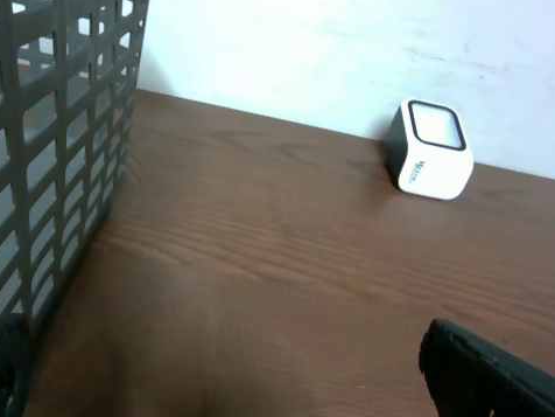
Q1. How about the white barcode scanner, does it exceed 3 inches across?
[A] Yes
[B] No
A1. A

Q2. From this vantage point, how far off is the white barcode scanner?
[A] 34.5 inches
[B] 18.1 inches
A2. B

